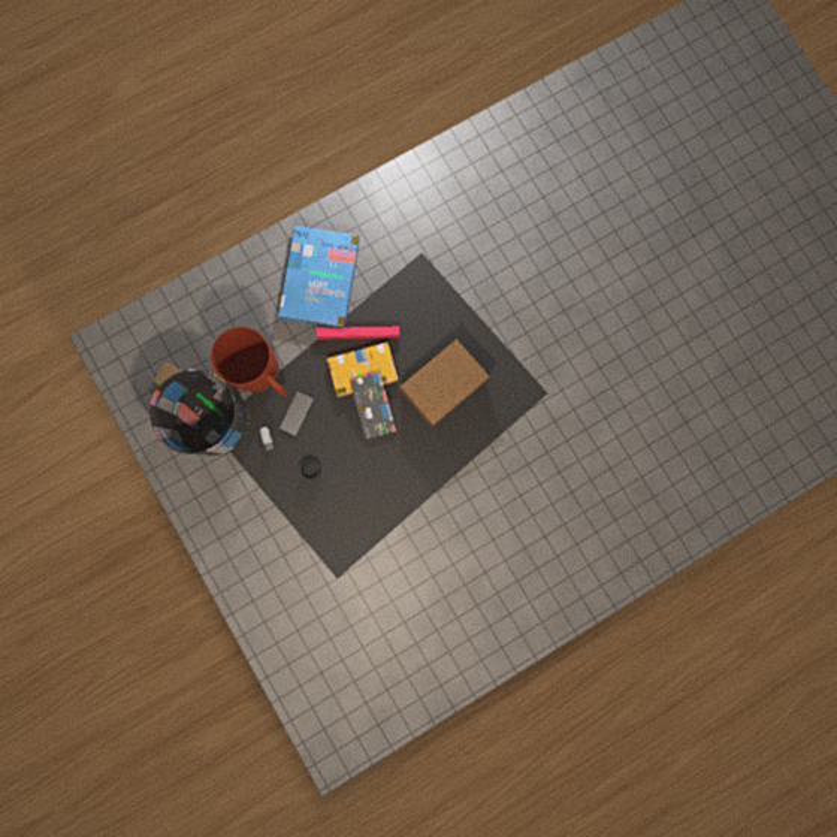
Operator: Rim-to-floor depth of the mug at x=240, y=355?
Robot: About 11 cm
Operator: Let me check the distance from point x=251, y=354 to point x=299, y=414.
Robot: About 14 cm
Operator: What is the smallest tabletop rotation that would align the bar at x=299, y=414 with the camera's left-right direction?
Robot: About 65°
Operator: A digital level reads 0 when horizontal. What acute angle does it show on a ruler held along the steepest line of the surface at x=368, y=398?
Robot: About 12°
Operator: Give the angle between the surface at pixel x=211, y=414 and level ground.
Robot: About 0°
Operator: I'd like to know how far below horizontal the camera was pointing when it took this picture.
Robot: About 83°
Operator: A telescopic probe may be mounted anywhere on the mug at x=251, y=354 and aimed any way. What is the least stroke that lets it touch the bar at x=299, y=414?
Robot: About 3 cm
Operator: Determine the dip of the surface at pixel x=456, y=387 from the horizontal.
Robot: About 0°
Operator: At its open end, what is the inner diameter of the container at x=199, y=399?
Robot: About 13 cm
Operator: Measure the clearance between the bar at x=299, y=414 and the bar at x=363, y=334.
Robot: About 10 cm
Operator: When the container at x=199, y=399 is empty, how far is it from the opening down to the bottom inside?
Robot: About 11 cm
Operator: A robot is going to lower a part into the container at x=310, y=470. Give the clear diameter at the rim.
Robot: About 3 cm
